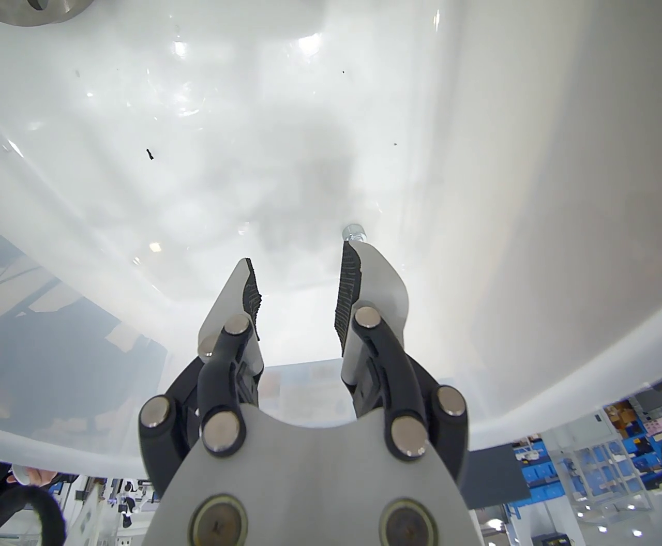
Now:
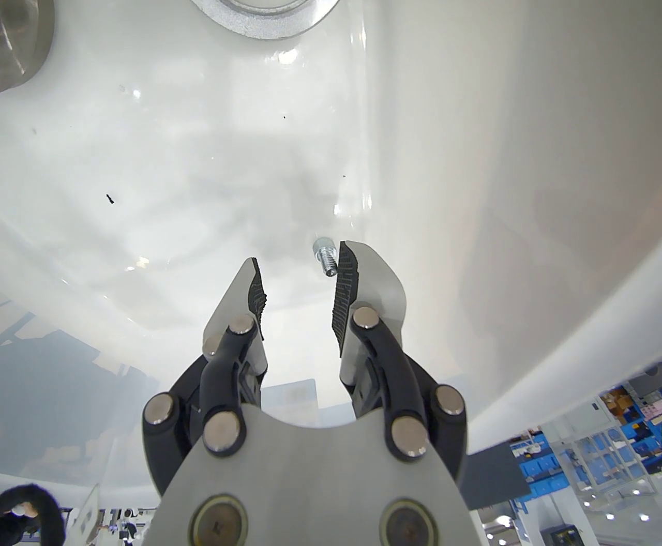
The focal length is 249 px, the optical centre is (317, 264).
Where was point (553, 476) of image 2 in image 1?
[548, 484]
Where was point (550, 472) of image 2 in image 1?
[546, 480]
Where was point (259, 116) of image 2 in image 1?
[311, 79]
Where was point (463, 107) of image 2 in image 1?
[517, 85]
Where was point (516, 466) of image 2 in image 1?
[518, 469]
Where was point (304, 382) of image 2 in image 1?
[332, 361]
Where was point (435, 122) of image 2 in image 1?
[488, 98]
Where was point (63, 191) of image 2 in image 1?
[103, 149]
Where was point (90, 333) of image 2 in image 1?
[114, 302]
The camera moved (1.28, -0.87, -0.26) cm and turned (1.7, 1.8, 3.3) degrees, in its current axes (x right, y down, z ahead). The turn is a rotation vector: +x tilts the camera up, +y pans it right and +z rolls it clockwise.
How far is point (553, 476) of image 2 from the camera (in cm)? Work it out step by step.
Same point in image 1: (548, 484)
Lens distortion: too large to triangulate
Depth by eye ~ 382.7 cm
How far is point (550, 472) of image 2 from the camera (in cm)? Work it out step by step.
Same point in image 1: (546, 480)
Lens distortion: too large to triangulate
Depth by eye ~ 391.2 cm
